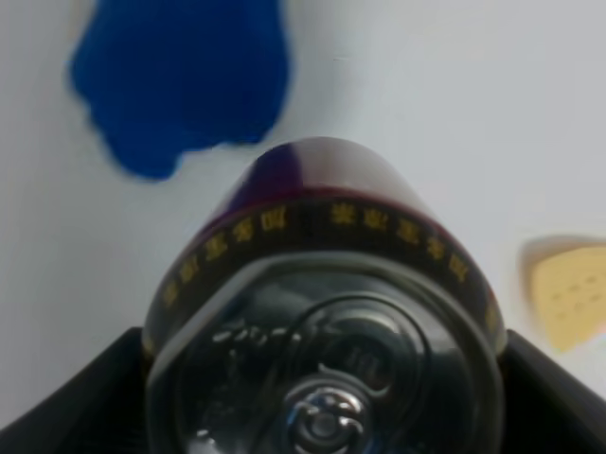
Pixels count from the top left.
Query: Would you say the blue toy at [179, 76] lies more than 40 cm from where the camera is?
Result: no
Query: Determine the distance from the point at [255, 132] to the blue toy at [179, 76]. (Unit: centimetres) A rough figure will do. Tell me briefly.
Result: Roughly 4 cm in a straight line.
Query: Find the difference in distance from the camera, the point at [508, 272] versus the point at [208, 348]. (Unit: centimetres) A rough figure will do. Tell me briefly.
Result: About 21 cm further away.
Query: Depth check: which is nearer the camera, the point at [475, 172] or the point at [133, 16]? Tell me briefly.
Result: Should be the point at [133, 16].
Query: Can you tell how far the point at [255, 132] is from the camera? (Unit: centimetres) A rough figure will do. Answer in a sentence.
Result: It's 26 cm away.
